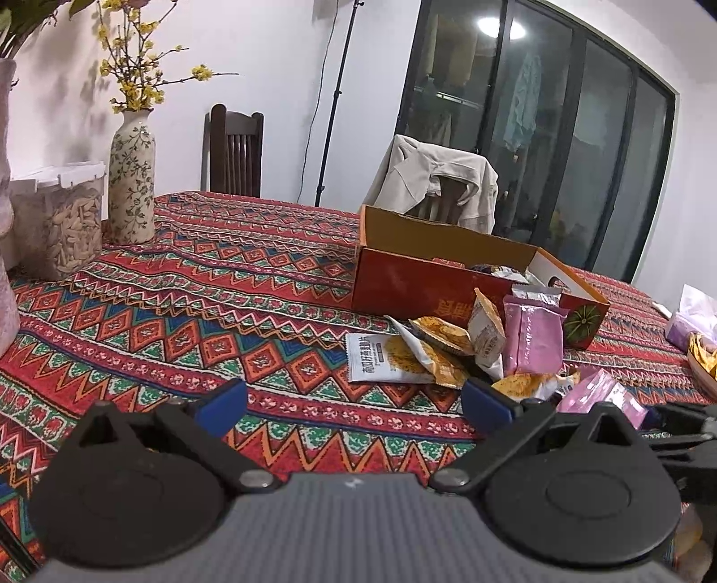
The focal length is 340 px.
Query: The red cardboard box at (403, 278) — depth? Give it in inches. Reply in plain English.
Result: The range from the camera to the red cardboard box at (403, 278) is 12.8 in.
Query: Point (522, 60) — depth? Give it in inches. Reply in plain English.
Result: The range from the camera to point (522, 60) is 64.7 in.
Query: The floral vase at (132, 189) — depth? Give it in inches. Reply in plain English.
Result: The range from the camera to the floral vase at (132, 189) is 14.2 in.
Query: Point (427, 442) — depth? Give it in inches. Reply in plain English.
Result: The range from the camera to point (427, 442) is 8.1 in.
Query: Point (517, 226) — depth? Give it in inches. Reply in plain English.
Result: The range from the camera to point (517, 226) is 89.1 in.
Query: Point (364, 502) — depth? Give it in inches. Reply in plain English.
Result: The range from the camera to point (364, 502) is 2.1 in.
